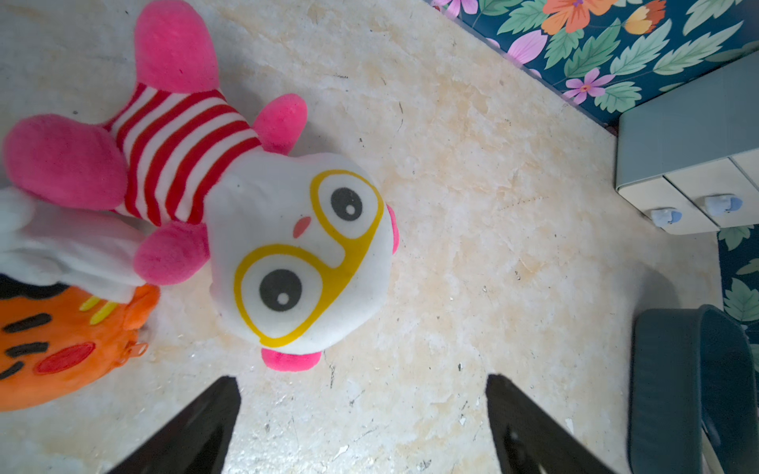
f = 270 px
Operator: Give the distance from the end effector fingertips to the white plush toy at (299, 246). No need to be exact.
Robot: 7 centimetres
Operator: What lateral correction lines the TCP up with the orange plush at (61, 348)? No need to be exact.
Robot: left 14 centimetres
